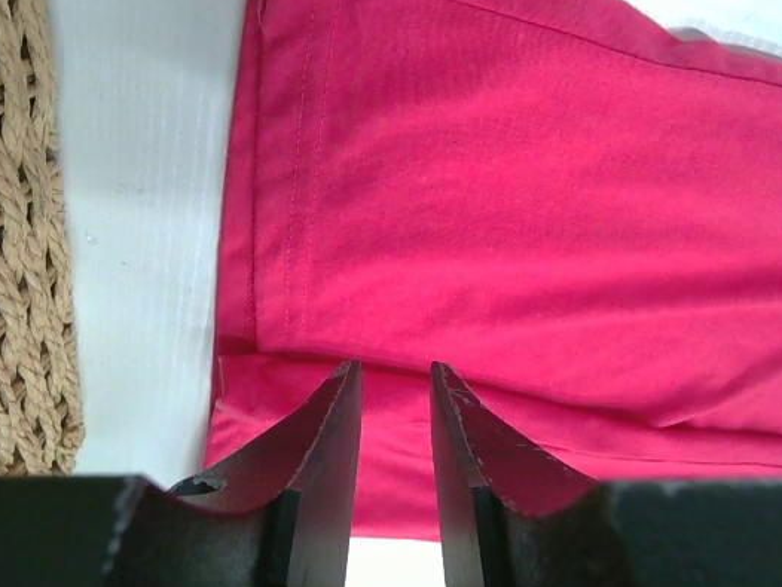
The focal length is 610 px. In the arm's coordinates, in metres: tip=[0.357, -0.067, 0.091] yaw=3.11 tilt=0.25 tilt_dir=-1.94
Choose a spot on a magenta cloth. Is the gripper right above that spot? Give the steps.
Magenta cloth: at (553, 198)
Spot straight below the gripper: (379, 220)
Gap right in the picture ≈ 0.060 m
Gap up in the picture ≈ 0.006 m
Picture right, in the arm's axes = (cos(yaw), sin(yaw)) = (cos(3.11), sin(3.11)) = (-1.000, 0.032)
Picture up, in the arm's axes = (-sin(yaw), cos(yaw)) = (-0.032, -1.000)
Move = gap right · picture right + gap up · picture up = 0.060 · (-1.000, 0.032) + 0.006 · (-0.032, -1.000) = (-0.060, -0.004) m
New position = tip + move = (0.357, -0.067) + (-0.060, -0.004) = (0.297, -0.071) m
Distance to move = √((-0.060)² + (-0.004)²) = 0.060 m
Lined up (within 0.02 m)? 0.060 ≥ 0.02, so no
